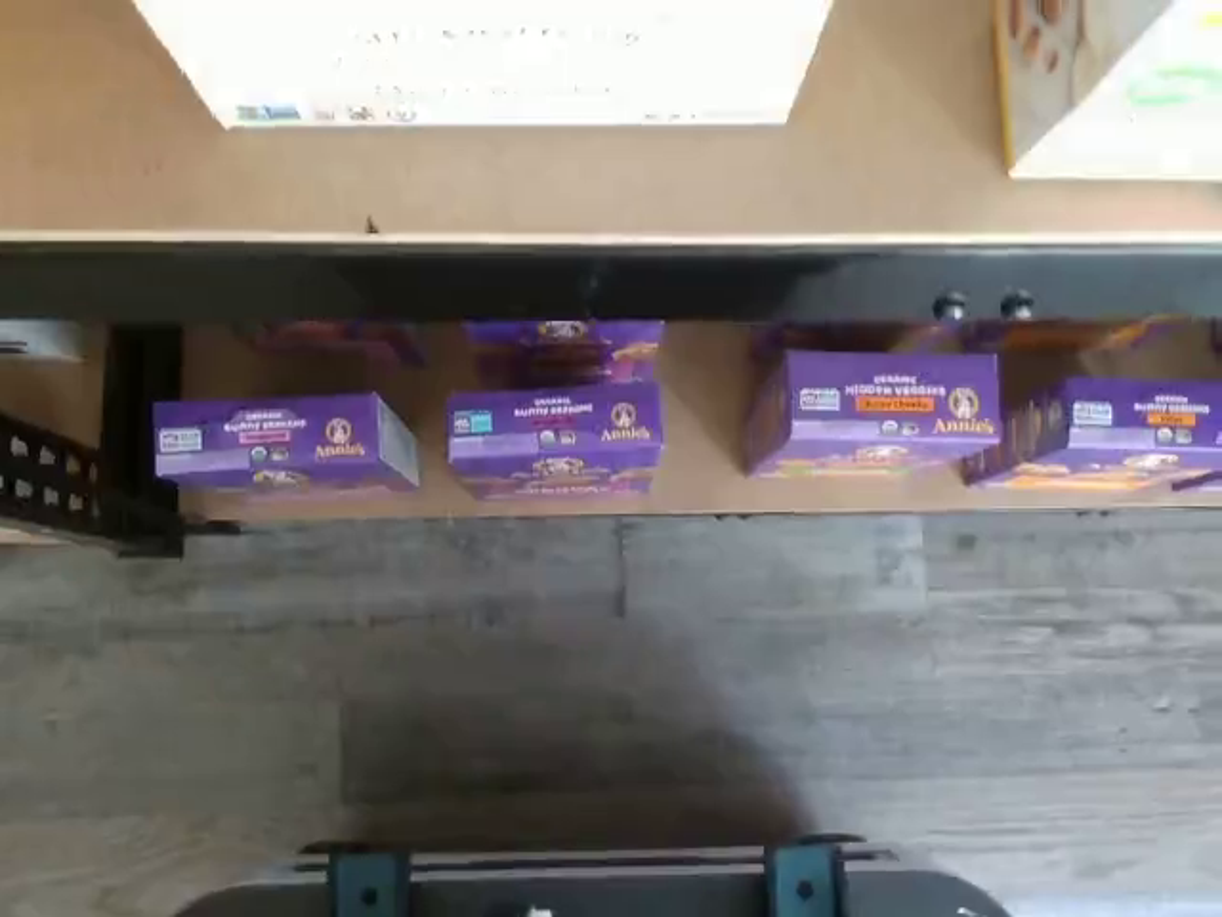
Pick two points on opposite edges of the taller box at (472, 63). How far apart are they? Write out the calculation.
Real size: about 14.1 cm
Opposite edges: (178, 63), (808, 63)
Size in pixels = 808 - 178 = 630 px
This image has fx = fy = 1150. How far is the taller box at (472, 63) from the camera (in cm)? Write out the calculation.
Distance = focal length * real size / size in pixels = 1150 * 14.1 / 630 = 25.7 cm
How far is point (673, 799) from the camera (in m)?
0.991
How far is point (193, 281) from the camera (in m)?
0.317
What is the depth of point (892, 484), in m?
0.963
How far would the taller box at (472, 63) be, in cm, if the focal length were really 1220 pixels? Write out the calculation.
Distance = focal length * real size / size in pixels = 1220 * 14.1 / 630 = 27.3 cm
